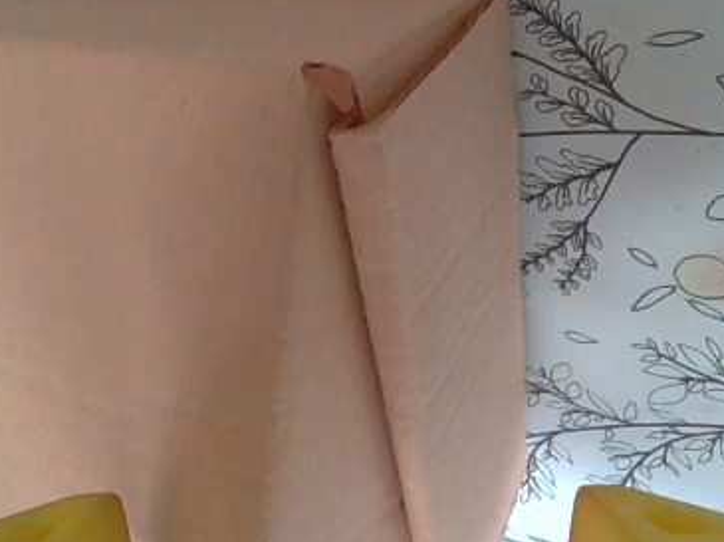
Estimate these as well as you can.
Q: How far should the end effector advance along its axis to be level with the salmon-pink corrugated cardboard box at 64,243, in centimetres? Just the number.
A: 2.0
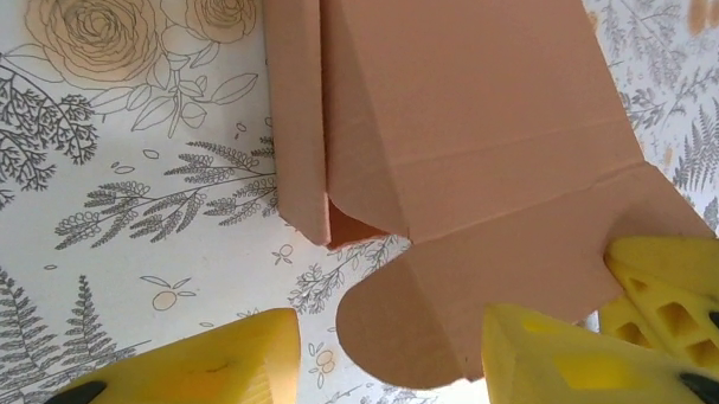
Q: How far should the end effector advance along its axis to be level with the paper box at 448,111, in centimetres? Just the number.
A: 7.8
